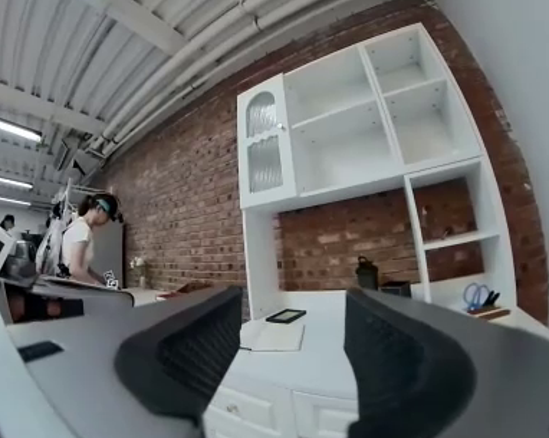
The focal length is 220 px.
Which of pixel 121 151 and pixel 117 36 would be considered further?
pixel 121 151

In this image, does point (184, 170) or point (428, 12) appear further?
point (184, 170)

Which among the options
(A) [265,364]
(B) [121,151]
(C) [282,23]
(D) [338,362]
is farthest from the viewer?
(B) [121,151]

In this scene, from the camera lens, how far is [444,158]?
570 millimetres

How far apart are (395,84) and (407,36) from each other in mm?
248

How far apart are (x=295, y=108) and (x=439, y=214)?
2.766 ft

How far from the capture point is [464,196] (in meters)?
0.740

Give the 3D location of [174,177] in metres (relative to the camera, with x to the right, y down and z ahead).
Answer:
(-0.917, -0.360, 1.872)

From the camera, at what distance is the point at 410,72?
808mm

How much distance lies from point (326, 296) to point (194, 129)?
5.556 ft

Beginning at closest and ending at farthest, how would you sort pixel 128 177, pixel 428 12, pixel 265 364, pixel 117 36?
pixel 265 364
pixel 428 12
pixel 117 36
pixel 128 177

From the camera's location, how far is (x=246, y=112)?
1021mm

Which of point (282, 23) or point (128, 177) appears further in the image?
point (128, 177)

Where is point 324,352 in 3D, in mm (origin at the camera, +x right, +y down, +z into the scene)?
(133, 379, 569)

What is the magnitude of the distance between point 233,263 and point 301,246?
1.640 ft

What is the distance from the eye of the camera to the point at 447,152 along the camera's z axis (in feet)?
2.414

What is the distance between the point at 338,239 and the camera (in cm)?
105.8

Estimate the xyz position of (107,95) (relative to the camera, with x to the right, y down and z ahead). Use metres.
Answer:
(-2.062, -1.396, 1.998)

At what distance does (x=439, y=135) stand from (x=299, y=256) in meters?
0.904

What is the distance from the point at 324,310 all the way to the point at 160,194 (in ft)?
5.912

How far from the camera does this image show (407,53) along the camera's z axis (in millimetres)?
729

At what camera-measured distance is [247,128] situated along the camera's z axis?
1010mm

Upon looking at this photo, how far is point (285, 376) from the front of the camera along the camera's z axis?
47.4 cm
